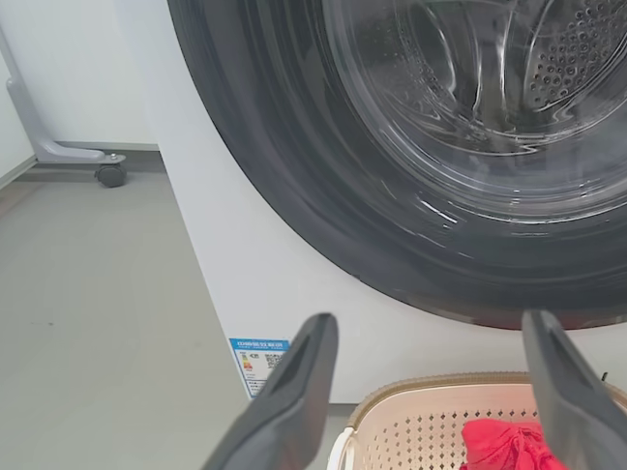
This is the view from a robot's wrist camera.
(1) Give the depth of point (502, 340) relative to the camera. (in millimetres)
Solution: 452 millimetres
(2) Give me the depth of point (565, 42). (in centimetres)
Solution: 32.2 centimetres
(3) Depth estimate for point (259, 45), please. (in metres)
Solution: 0.324 metres
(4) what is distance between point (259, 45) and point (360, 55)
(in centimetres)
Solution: 7.4 centimetres
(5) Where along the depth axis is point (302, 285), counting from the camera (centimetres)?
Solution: 45.9 centimetres
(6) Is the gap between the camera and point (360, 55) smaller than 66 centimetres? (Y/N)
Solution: Y
